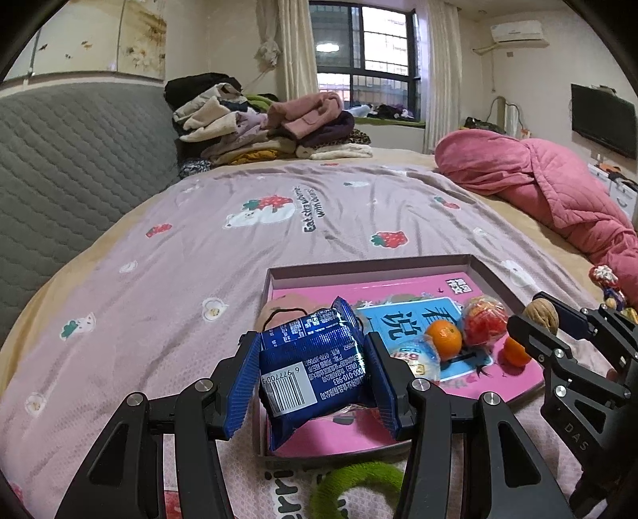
In camera coordinates, the surface at 134,292 has a depth of 295 mm.
The estimated distance from the surface at 300,433 to the packet at 315,367 is 95 mm.
Of the surface at 310,197 and the packet at 315,367, the lower depth value goes to the packet at 315,367.
The estimated distance from the surface at 263,266 to the surface at 378,111 is 3039 mm.
Judging by eye, the surface at 378,111 is 2481 mm from the camera.
The front-to-back separation from the surface at 168,317 back to the surface at 263,266 is 89 mm.
